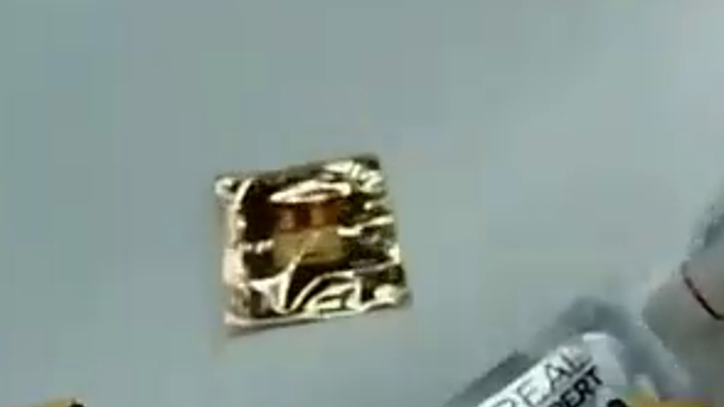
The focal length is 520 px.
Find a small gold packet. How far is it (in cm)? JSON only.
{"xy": [311, 255], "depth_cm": 18.3}
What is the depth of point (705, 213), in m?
0.19
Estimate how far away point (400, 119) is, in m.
0.22
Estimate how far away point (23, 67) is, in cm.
24.5
